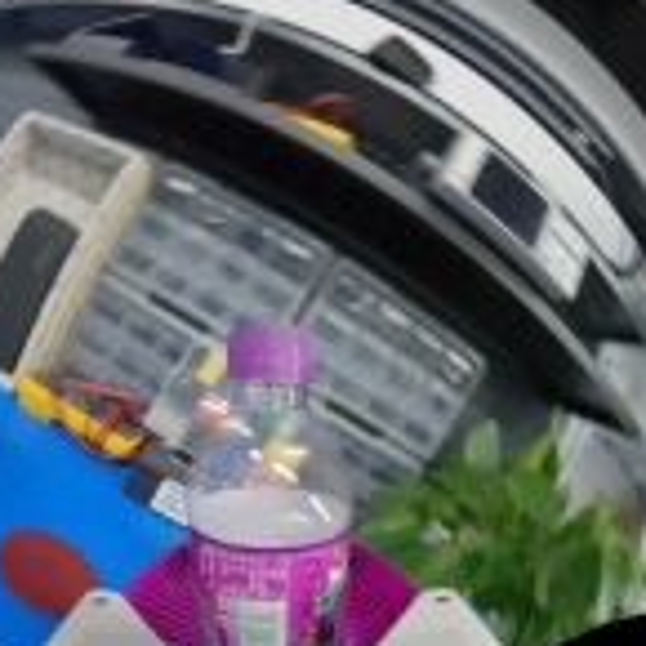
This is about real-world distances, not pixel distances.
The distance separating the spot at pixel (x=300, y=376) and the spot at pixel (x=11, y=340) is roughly 47cm.
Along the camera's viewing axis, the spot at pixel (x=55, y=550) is 21cm out.
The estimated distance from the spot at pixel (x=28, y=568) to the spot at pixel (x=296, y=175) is 54cm.
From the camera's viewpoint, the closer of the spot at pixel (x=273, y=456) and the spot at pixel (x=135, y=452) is the spot at pixel (x=273, y=456).
